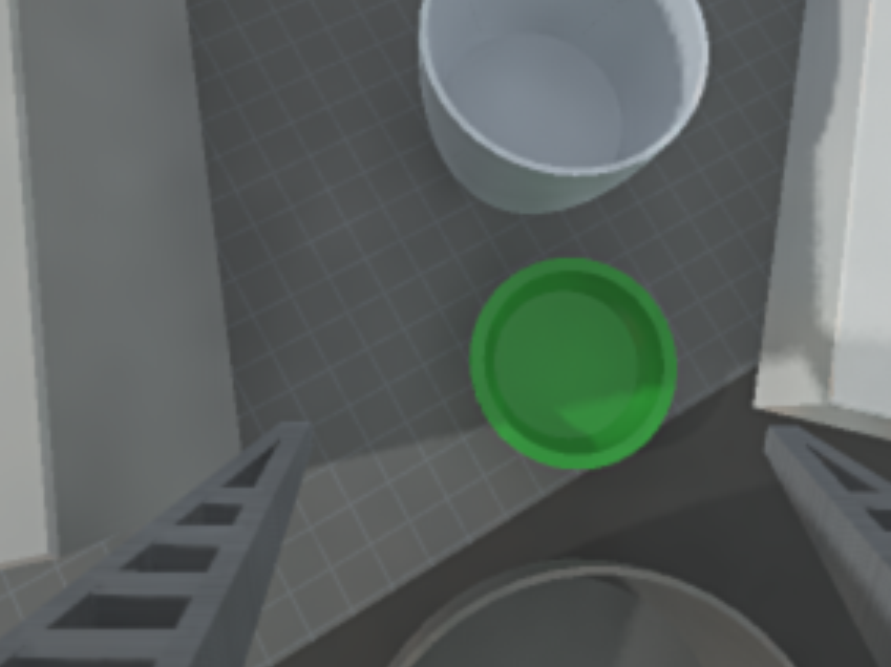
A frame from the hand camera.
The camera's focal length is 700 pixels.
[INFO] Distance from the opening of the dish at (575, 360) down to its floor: 0.9 cm
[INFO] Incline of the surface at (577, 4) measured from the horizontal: 82°
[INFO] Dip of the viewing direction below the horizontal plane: 82°
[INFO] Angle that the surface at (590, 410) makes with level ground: 0°
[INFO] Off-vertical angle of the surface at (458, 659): 90°
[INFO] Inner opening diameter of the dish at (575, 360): 4.9 cm
